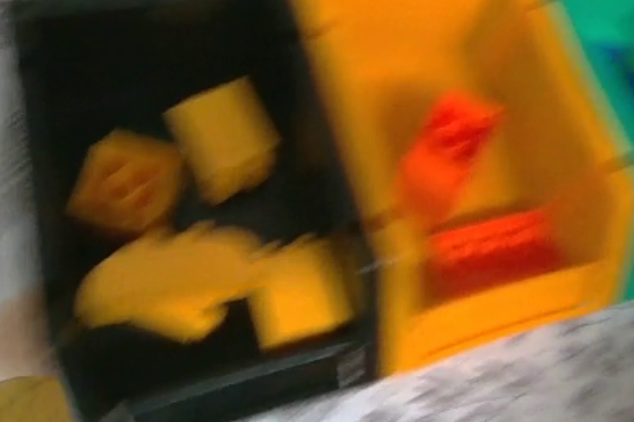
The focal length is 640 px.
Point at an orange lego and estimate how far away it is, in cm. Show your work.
Location: (437, 166)
Opposite edges: (413, 210), (472, 97)
Size in pixels = √((472 − 413)² + (210 − 97)²) = 127 px
Real size ≈ 6.4 cm
Depth = focal length × real size / size in pixels = 640 × 6.4 / 127 = 32.3 cm
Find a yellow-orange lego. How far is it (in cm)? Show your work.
Location: (223, 130)
Opposite edges: (205, 92), (250, 187)
Size in pixels = √((250 − 205)² + (187 − 92)²) = 105 px
Real size ≈ 4.9 cm
Depth = focal length × real size / size in pixels = 640 × 4.9 / 105 = 29.9 cm
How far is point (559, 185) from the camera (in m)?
0.316
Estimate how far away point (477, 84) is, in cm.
36.7
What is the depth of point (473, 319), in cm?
27.9
